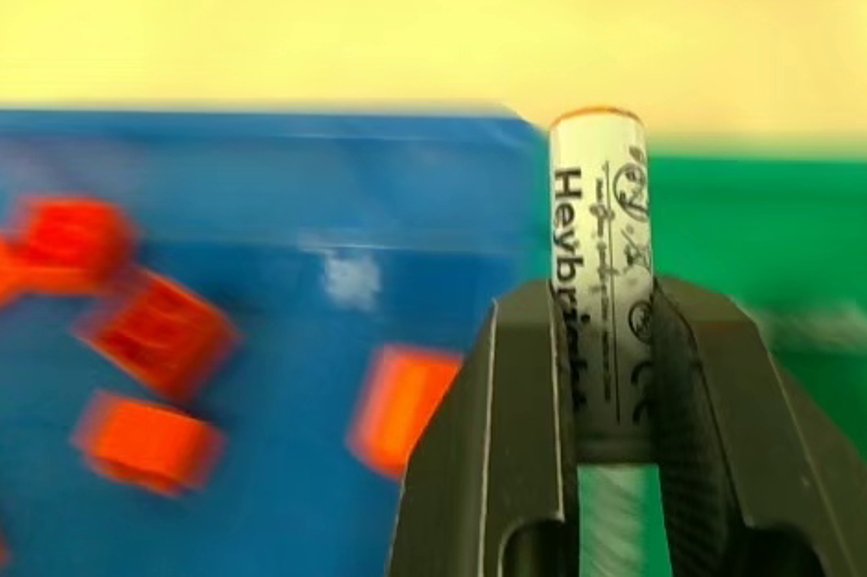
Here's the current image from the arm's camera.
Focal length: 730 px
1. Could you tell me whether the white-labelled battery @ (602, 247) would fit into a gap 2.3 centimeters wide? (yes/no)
Yes.
